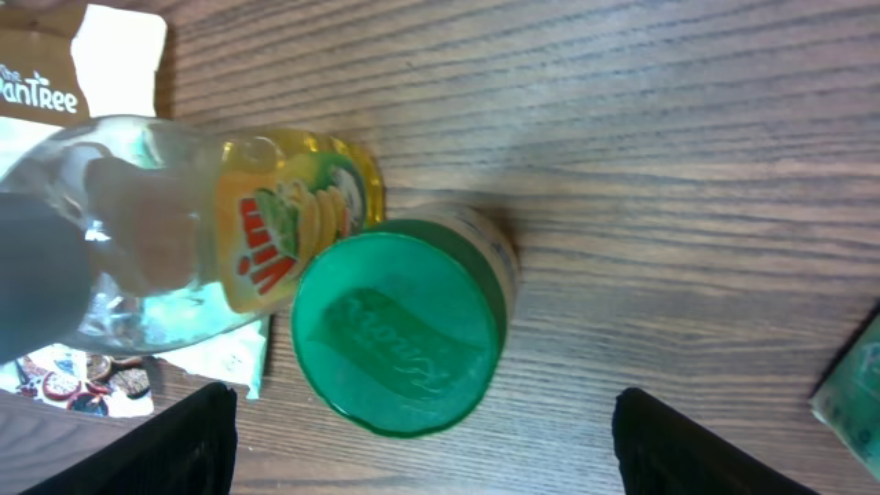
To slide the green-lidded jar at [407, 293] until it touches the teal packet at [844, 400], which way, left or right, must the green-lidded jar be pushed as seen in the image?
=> right
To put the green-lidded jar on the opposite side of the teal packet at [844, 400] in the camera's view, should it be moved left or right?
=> right
